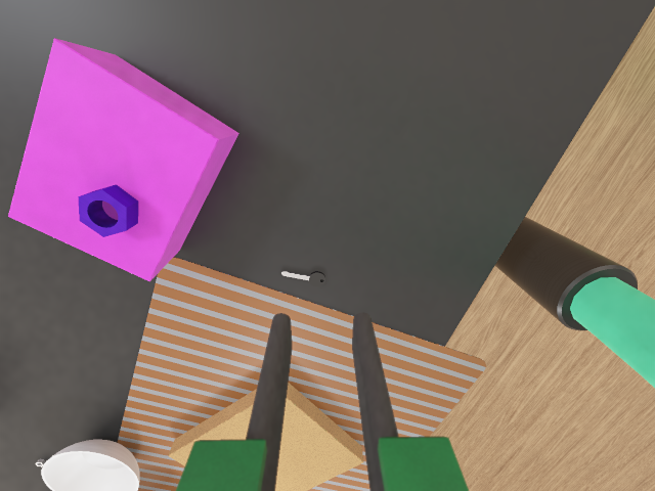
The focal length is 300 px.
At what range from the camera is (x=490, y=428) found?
1.681 metres

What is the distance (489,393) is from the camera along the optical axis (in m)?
1.567

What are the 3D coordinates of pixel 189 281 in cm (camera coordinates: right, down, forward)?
(-15.3, 4.0, 33.7)

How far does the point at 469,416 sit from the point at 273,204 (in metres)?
1.833

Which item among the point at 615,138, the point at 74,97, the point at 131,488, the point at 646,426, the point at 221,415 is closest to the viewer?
the point at 74,97

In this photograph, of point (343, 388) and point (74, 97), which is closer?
point (74, 97)

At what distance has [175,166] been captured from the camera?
224 mm

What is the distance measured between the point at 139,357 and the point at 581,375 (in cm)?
198.8

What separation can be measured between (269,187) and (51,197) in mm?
168

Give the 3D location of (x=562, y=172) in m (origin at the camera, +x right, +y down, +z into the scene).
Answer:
(0.855, -0.266, 1.108)

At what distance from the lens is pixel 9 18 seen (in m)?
0.237

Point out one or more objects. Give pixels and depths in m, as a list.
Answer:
- box (121,146): 0.217 m
- nut (98,215): 0.228 m
- key (311,277): 0.338 m
- bowl (92,467): 0.451 m

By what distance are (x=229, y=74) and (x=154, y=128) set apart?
0.087 meters

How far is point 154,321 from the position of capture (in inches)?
14.04

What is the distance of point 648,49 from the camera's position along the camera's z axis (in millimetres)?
958

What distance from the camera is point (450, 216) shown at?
1.047 feet

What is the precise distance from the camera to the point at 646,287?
1.335 meters

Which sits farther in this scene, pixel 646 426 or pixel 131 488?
pixel 646 426
